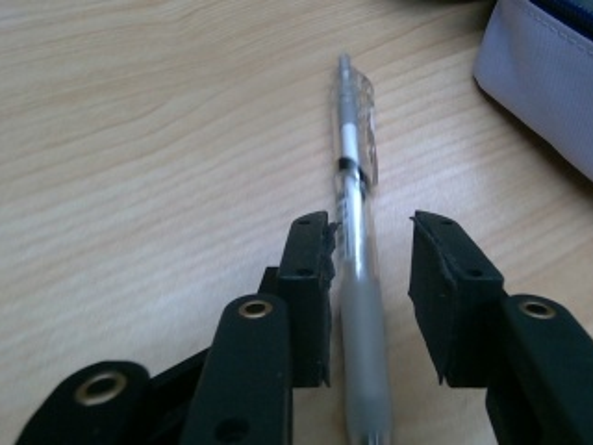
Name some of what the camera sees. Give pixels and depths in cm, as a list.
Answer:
- grey rubber grip (364,338): 10.8 cm

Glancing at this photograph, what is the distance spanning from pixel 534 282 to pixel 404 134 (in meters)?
0.068

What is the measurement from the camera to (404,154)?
0.471 ft

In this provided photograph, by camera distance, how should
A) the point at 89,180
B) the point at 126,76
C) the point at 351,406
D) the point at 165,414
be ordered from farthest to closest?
the point at 126,76 > the point at 89,180 > the point at 351,406 > the point at 165,414

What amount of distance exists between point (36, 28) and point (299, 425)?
0.200 metres

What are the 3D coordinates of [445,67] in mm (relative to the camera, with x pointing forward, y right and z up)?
(163, 63, 65)

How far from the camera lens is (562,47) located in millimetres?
117

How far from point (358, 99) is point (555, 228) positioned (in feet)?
0.275

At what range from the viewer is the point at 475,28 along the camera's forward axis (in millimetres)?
174

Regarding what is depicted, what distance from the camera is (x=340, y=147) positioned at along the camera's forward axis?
14.2cm

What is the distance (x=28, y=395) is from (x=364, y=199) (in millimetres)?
110

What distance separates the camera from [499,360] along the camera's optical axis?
0.222 feet

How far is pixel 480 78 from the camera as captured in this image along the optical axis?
15.2 centimetres

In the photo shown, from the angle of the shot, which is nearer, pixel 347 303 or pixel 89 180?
pixel 347 303

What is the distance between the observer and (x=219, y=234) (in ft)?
0.438

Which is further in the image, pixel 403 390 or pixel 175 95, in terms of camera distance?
pixel 175 95

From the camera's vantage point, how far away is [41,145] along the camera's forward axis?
0.156m

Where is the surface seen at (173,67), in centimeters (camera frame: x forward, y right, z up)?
(17.2, -5.1, 6.5)
